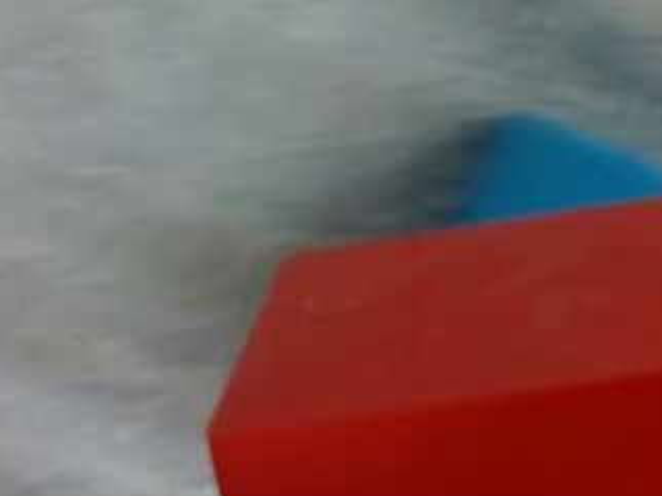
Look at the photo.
How far apart, point to point, are the red cube at pixel (509,432) and the blue cube at pixel (600,184), in centimetres?
=> 10.1cm
Let me check the distance from the spot at pixel (234,149) to the spot at pixel (189,201). (Unit: centimetres)
=> 1.1cm
Give an estimate of the distance between the spot at pixel (458,284) and the spot at pixel (528,38). (Unit: centimetres)
=> 11.4cm
Can you measure the spot at pixel (205,85) to the spot at pixel (290,474), in centimetres?
=> 13.2cm
If I'm looking through this camera, how far away is the red cube at pixel (509,432), in centimetres?
=> 8.2cm
